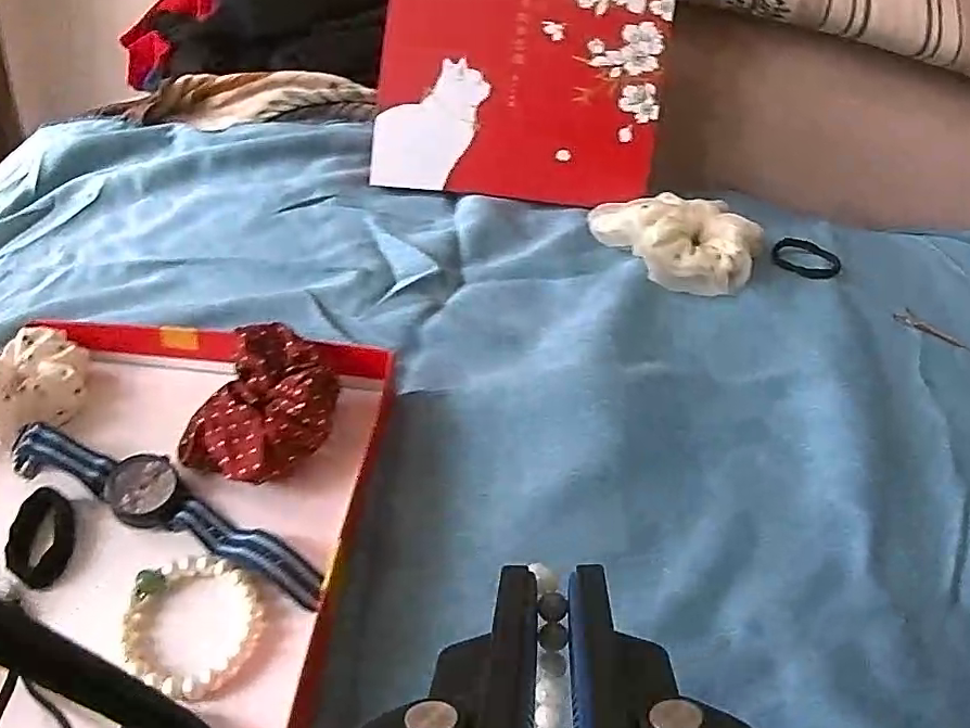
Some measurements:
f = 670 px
Does the left side of the frame lie nearer to the white scrunchie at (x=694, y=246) than the right side does?
no
If the camera pans left, does the white scrunchie leave the frame earlier or later than whatever is at the centre right now?
earlier
